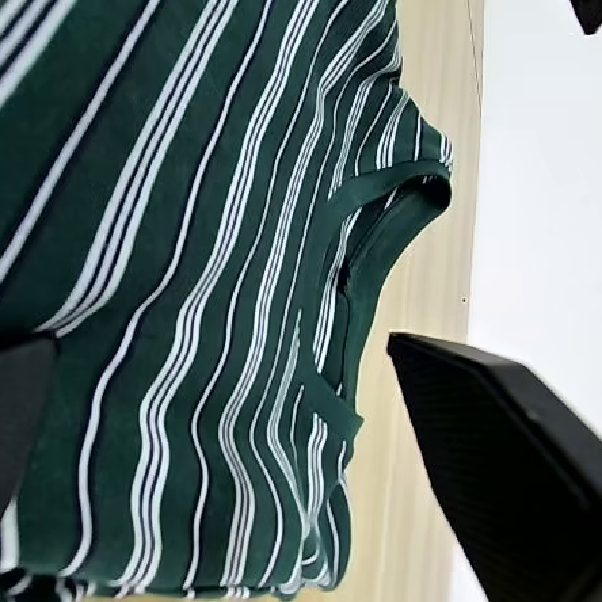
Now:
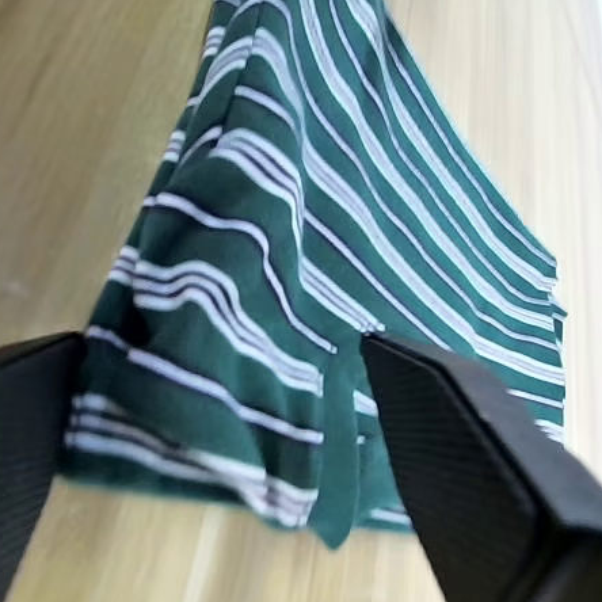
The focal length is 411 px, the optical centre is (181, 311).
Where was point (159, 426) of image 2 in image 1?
moved
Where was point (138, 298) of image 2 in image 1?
moved
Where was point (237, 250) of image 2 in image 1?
moved
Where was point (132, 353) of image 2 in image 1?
moved
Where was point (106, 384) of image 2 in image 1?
moved
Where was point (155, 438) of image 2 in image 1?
moved
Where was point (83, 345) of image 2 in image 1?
on the gripper
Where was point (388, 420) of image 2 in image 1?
on the gripper
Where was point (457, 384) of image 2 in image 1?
on the gripper
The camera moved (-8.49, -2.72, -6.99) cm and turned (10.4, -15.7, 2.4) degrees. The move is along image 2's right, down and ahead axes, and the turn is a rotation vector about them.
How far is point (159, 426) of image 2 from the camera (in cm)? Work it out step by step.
Match in image 1: it moved, so can't triangulate
Depth by eye: about 9.4 cm
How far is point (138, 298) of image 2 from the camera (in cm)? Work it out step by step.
Match in image 1: it moved, so can't triangulate
Depth by eye: about 10.1 cm
